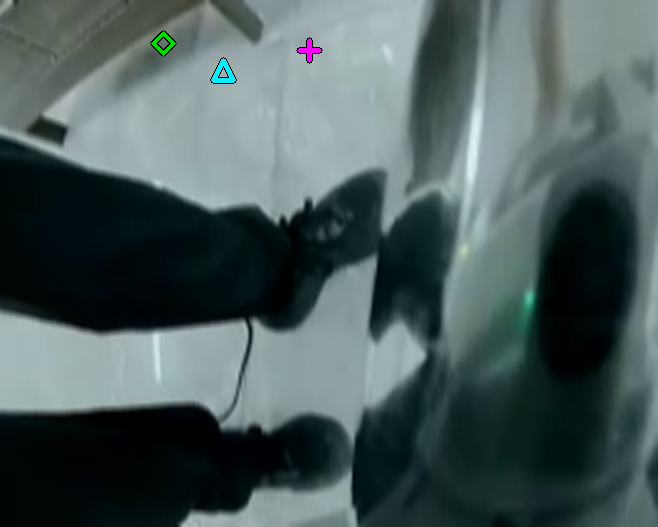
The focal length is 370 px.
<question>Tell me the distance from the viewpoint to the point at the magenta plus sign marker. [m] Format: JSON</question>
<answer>{"result_m": 0.668}</answer>
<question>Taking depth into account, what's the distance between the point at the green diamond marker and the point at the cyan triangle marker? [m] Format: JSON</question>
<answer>{"result_m": 0.301}</answer>
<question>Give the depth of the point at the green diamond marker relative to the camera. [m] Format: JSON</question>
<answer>{"result_m": 0.927}</answer>
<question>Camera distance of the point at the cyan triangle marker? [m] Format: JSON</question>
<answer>{"result_m": 0.776}</answer>
